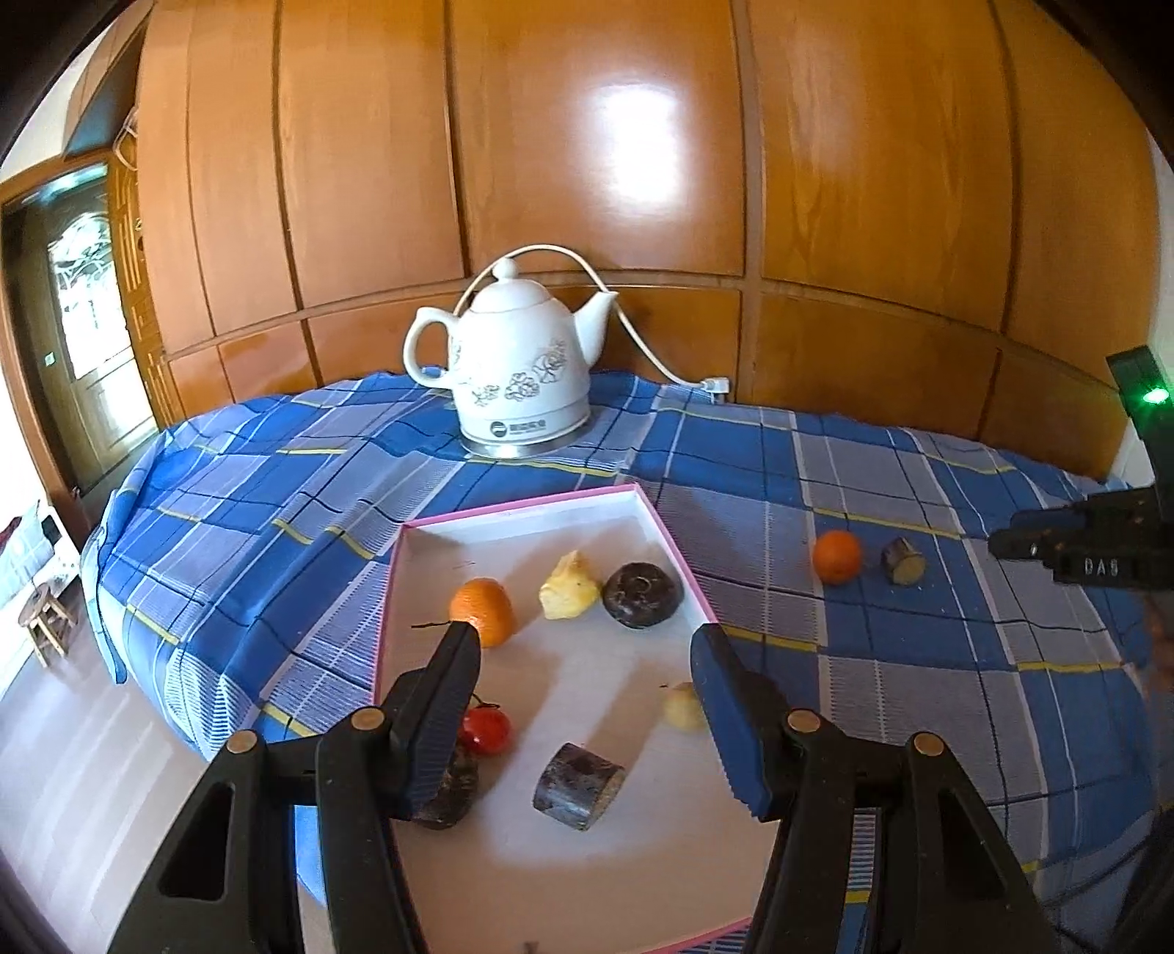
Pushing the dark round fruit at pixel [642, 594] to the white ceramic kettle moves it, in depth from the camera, farther
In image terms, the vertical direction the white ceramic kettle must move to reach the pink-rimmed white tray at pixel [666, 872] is down.
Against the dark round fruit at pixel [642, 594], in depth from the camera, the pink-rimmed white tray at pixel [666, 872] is closer.
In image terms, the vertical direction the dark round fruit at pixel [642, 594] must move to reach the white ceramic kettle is up.
